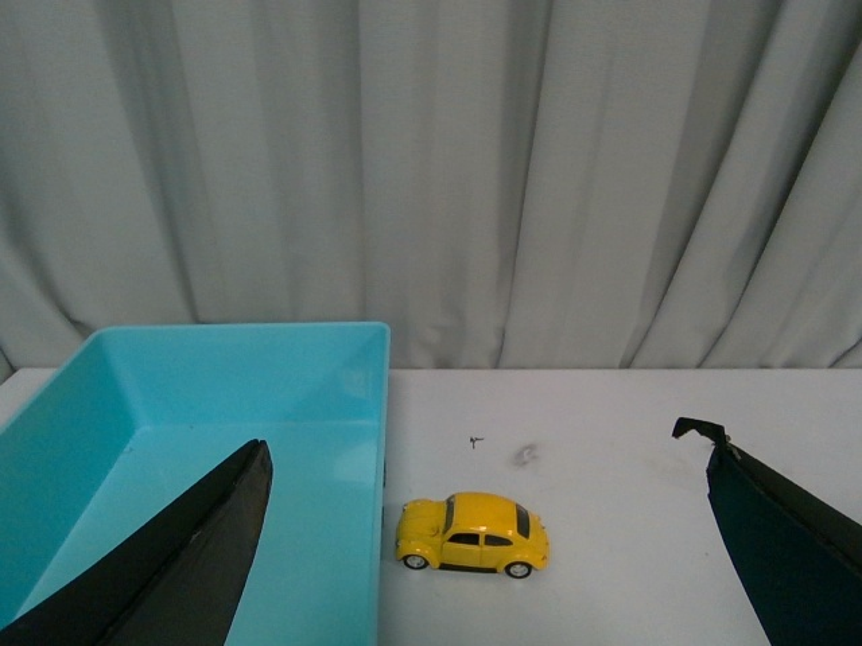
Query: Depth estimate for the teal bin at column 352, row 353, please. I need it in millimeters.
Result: about 456 mm
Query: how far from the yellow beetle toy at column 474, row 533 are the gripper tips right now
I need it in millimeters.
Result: about 274 mm
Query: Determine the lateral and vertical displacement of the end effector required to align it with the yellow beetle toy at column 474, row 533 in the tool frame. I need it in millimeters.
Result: 20 mm to the right, 221 mm down
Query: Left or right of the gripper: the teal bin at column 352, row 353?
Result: left
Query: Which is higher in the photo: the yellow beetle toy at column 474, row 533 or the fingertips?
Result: the fingertips
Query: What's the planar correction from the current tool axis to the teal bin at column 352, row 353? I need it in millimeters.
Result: 75 mm to the left, 175 mm down
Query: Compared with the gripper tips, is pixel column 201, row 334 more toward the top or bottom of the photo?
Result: top
